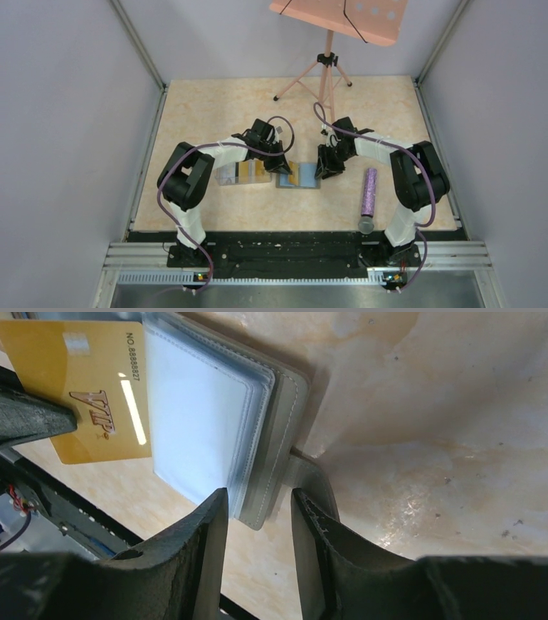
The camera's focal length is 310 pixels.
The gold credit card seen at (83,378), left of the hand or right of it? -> left
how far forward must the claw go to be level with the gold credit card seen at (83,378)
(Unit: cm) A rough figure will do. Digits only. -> 4
